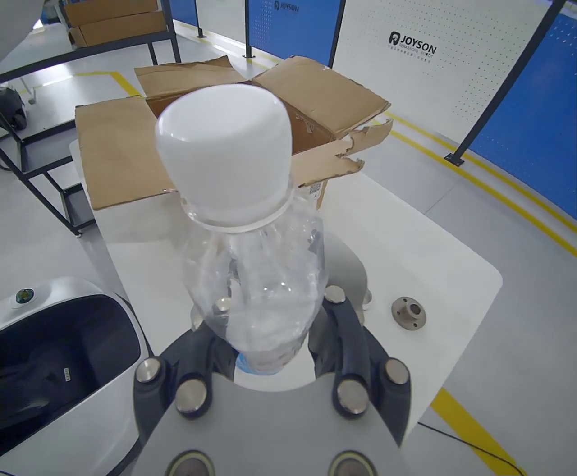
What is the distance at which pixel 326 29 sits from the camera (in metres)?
1.758

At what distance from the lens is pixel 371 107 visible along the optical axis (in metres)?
0.345

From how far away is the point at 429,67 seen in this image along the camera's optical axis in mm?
1383

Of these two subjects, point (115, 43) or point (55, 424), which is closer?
point (55, 424)

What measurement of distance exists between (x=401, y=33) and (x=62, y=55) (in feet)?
6.466

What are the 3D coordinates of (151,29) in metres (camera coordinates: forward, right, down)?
(0.770, -0.495, -0.822)

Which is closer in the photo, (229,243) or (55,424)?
(229,243)

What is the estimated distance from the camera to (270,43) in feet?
7.234

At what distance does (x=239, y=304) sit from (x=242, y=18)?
3.338 meters

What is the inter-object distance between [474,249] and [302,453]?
1.604 metres

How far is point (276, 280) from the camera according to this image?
0.251 ft

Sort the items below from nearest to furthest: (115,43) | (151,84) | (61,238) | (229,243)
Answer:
(229,243) → (151,84) → (115,43) → (61,238)

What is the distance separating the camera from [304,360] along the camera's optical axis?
0.312 meters

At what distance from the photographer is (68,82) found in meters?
2.109

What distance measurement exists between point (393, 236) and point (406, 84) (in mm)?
1790

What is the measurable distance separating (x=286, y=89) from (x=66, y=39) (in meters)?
0.954

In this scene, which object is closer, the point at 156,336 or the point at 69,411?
the point at 156,336

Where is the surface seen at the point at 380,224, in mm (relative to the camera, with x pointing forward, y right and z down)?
(467, 222, -29)

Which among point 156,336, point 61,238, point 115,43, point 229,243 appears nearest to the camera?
point 229,243

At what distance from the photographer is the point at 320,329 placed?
0.082 m

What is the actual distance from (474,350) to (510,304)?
1.243ft

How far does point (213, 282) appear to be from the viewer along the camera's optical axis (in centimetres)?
7.6

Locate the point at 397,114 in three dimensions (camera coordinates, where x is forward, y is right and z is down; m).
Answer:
(1.815, 1.053, -1.095)
